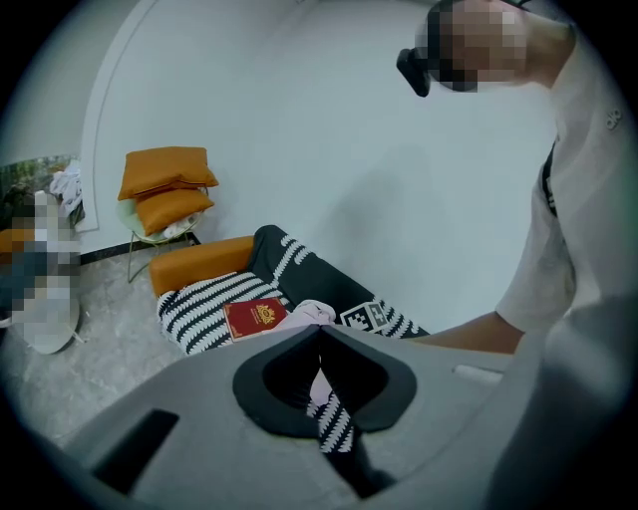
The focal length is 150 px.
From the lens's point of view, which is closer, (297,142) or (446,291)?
(446,291)

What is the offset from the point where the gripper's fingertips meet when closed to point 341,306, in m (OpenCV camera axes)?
(0.108, 0.221, 0.640)

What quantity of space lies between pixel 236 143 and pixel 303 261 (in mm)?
1014

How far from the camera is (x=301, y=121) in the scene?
0.696 meters

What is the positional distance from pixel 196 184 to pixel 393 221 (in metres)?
1.015

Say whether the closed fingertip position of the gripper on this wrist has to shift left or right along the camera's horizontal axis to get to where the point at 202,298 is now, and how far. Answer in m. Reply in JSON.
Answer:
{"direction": "left", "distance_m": 0.533}

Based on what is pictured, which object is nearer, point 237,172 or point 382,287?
point 382,287

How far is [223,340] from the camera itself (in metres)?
0.481

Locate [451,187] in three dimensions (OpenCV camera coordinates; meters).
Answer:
(0.584, -0.292, 0.509)

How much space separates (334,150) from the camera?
67.6 cm

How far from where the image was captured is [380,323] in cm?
28.8

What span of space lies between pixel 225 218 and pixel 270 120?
2.594 feet

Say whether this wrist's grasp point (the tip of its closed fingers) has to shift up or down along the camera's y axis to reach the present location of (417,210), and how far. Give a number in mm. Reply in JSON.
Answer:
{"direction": "up", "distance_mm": 245}

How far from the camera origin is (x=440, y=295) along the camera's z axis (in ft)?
1.995

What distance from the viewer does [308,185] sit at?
769 mm

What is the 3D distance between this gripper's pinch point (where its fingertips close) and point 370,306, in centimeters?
22.7

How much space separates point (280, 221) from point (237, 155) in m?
0.637

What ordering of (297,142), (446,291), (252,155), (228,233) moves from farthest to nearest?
(228,233) → (252,155) → (297,142) → (446,291)

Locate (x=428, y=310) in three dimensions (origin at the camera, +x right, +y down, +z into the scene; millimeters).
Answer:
(553, 290, 640)

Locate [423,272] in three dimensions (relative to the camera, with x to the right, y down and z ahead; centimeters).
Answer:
(49.3, 9.1, 62.9)

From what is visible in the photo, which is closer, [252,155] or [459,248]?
[459,248]

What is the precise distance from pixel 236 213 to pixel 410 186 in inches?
43.44

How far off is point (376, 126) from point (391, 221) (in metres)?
0.477

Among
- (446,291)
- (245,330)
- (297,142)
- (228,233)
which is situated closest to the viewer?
(245,330)

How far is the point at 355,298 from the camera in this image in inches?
29.34

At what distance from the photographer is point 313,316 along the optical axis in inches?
14.40

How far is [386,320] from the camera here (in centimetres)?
31.0
